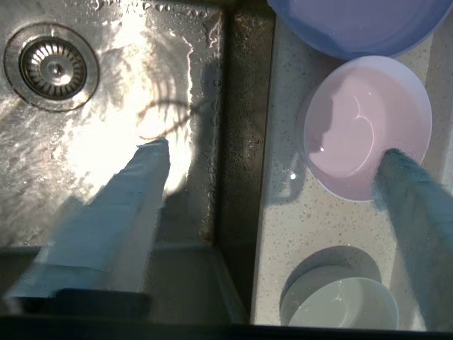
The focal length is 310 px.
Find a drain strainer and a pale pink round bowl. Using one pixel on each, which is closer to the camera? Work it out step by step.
Drain strainer: pixel (50, 65), depth ≈ 42.5 cm
Pale pink round bowl: pixel (365, 111), depth ≈ 29.2 cm
Depths: 29.2 < 42.5
Closer to the camera: pale pink round bowl
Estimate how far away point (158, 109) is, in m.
0.460
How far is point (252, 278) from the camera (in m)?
0.315
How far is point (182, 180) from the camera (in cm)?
48.5
